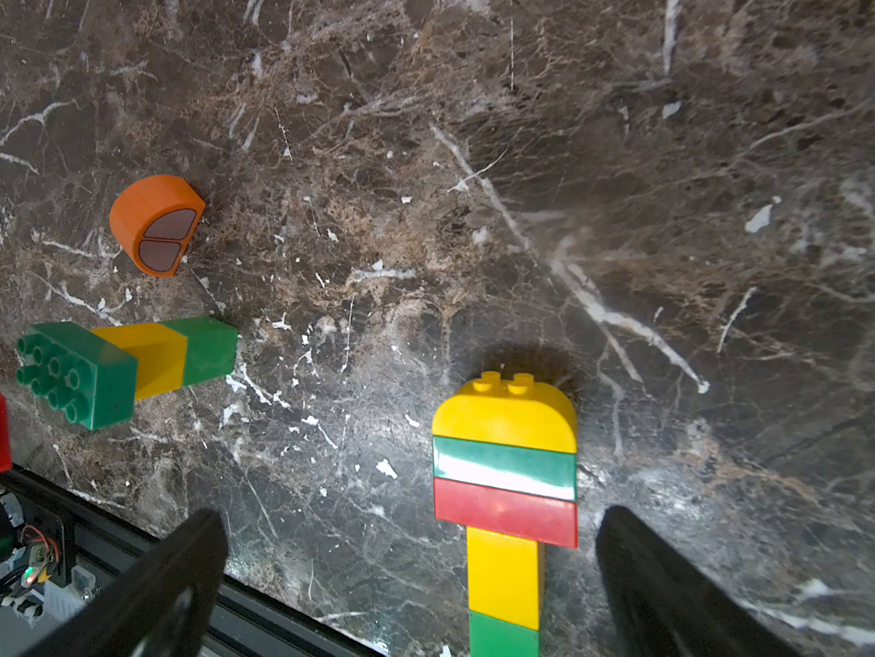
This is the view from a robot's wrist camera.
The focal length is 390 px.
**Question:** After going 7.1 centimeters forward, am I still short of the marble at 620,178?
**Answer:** Yes

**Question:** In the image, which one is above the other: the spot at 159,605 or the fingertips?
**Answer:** The fingertips

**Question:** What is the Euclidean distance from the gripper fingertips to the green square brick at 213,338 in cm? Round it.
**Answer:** 21 centimeters

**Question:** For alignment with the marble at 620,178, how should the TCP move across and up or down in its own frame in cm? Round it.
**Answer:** Right: 9 centimeters; up: 6 centimeters

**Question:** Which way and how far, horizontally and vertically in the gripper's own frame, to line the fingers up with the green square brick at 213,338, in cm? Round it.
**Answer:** Left: 13 centimeters; down: 4 centimeters

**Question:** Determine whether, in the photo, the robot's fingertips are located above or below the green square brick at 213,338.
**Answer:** Below

